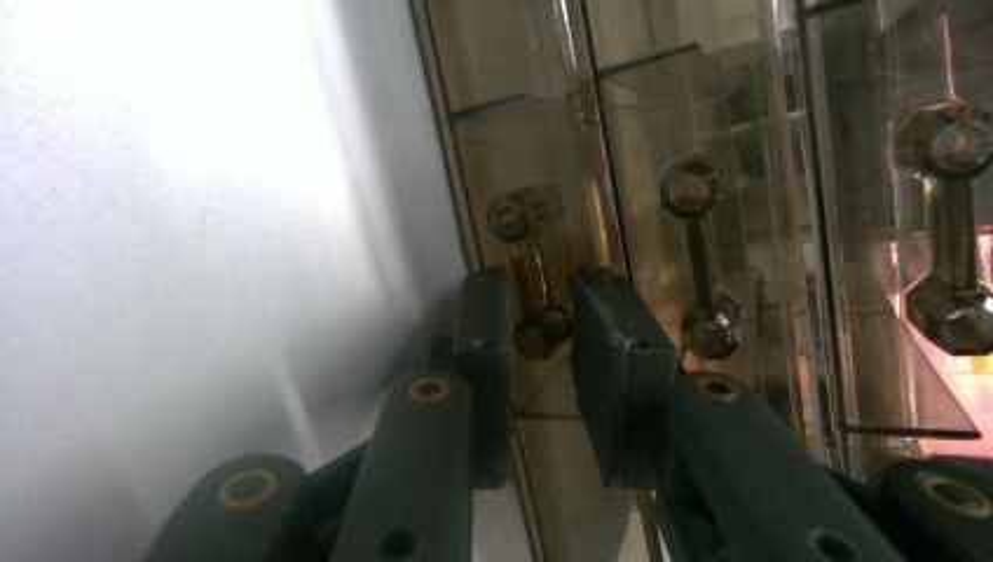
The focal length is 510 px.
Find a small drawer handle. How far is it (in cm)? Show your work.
Pixel: (530, 272)
Endpoints: (515, 189), (543, 358)
Span in the image = sqrt((543 - 515)^2 + (358 - 189)^2) = 171 px
Real span ≈ 3.0 cm
Depth = focal length * real span / span in the image = 510 * 3.0 / 171 = 8.9 cm
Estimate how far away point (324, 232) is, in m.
0.083
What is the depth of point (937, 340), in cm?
7.1
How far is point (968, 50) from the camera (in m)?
0.070
